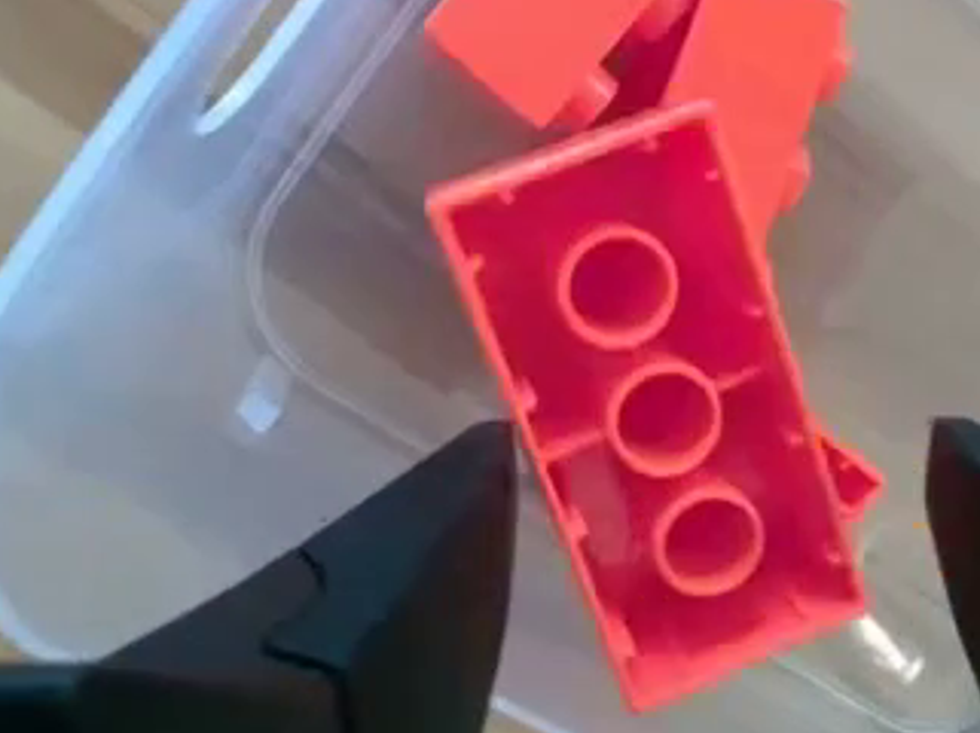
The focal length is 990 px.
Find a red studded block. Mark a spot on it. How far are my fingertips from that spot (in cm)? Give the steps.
Where the fingertips would meet: at (734, 462), depth: about 10.9 cm
Red studded block: at (764, 59), depth: about 13.0 cm
Ahead = object depth - fingertip depth = 13.0 - 10.9 = 2.1 cm
Right of the fingertips: about 0.6 cm
Down from the fingertips: about -4.9 cm
Distance = sqrt(ahead^2 + right^2 + down^2) = sqrt(2.1^2 + 0.6^2 + (-4.9)^2) = 5.4 cm
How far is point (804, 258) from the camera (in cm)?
17.7
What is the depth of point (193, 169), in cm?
14.8
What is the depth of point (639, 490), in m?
0.110
